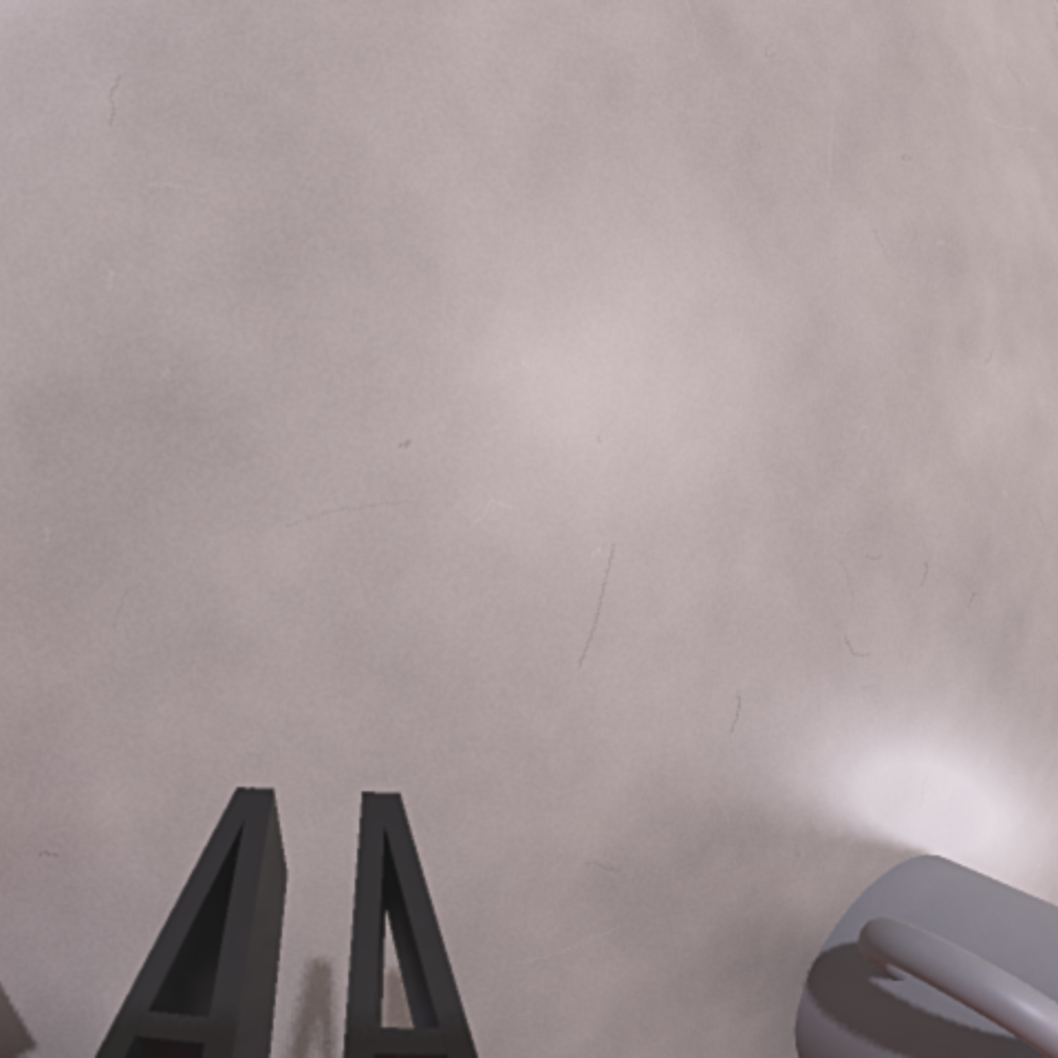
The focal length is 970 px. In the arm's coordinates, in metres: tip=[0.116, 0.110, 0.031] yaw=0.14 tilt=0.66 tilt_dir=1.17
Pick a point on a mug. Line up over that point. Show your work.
Mug: at (1021, 940)
Where the gripper would land if it went straight down: (220, 692)
Offset right in the image ~ 0.175 m
Offset up in the image ~ -0.070 m
Image right, in the arm's axes = (cos(yaw), sin(yaw)) = (cos(0.14), sin(0.14)) = (0.990, 0.140)
Image up, in the arm's axes = (-sin(yaw), cos(yaw)) = (-0.140, 0.990)
Move = offset right * image right + offset up * image up = 0.175 * (0.990, 0.140) + (-0.070) * (-0.140, 0.990) = (0.183, -0.045) m
New position = tip + move = (0.116, 0.110) + (0.183, -0.045) = (0.299, 0.065) m
Distance to move = sqrt(0.183**2 + (-0.045)**2) = 0.188 m
Lined up before moving (within 0.02 m)? 0.188 >= 0.02, so no
